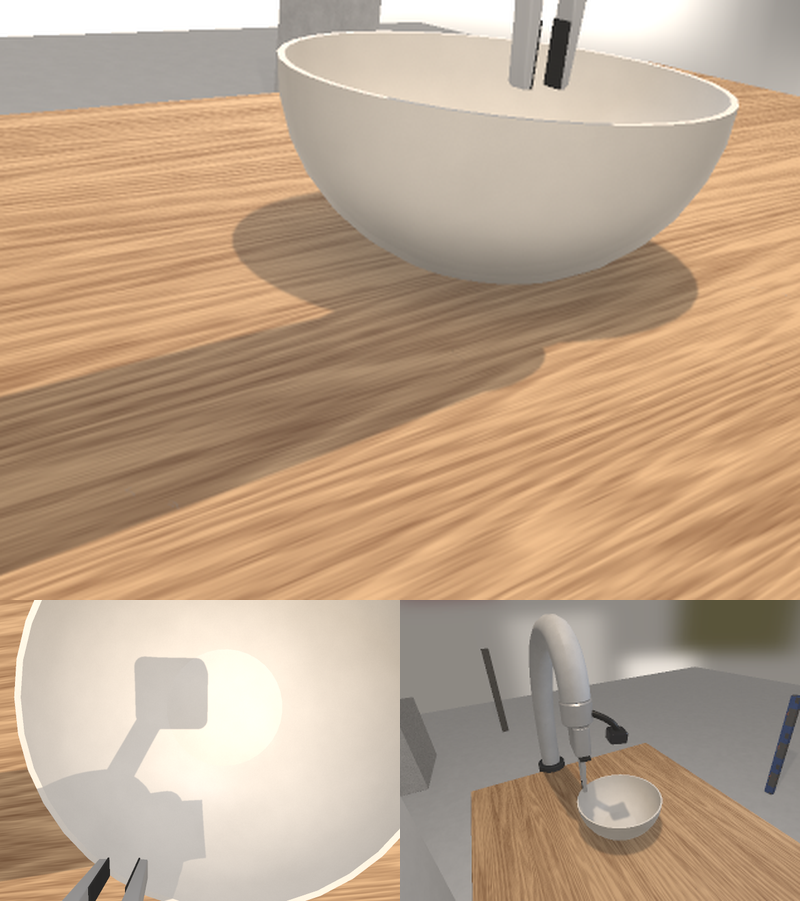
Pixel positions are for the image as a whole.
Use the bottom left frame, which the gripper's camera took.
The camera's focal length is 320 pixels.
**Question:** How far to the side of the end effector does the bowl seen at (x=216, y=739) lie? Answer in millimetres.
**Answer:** 44mm right

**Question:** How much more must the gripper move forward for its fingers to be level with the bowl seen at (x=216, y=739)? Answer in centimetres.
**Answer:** 8.5cm

